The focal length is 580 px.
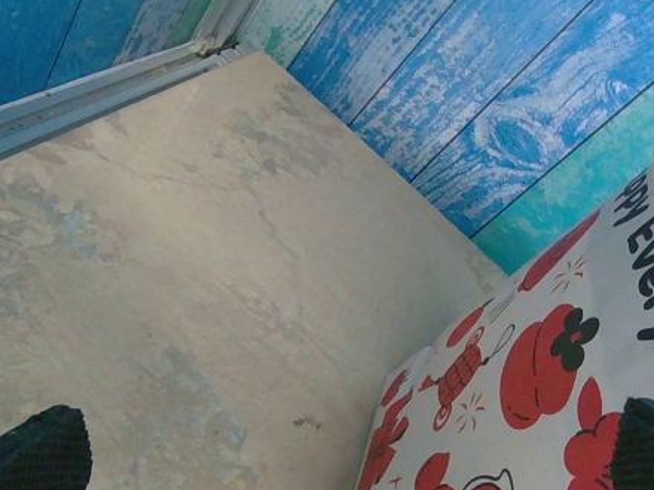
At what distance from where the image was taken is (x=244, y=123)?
0.535 metres

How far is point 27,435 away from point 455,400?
9.77 inches

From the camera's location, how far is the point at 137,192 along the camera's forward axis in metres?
0.417

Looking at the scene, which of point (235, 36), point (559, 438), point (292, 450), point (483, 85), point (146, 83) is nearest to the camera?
point (559, 438)

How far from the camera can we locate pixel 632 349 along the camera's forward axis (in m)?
0.201

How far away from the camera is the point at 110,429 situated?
311mm

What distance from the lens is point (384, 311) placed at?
493mm

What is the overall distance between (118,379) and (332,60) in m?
0.428

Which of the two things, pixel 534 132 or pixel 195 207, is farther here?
pixel 534 132

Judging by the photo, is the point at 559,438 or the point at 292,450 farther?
the point at 292,450

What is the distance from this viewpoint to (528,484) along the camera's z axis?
0.216 metres

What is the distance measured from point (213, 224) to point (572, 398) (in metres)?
0.295

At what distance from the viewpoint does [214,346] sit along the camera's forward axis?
14.86 inches

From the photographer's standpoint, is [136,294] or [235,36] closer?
[136,294]

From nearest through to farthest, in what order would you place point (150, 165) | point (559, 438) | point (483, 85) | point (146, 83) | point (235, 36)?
point (559, 438)
point (150, 165)
point (146, 83)
point (483, 85)
point (235, 36)

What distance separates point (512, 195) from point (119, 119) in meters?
0.405

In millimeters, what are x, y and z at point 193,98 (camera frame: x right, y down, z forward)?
(-117, -129, 514)

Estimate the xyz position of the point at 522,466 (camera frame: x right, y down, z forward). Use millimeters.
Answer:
(76, 86, 224)

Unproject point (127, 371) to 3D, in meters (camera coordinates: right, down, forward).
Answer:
(-0.113, 0.072, 0.334)

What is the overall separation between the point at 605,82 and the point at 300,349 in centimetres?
38.6

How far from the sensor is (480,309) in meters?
0.355

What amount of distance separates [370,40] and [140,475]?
472mm

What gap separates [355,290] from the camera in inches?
19.19
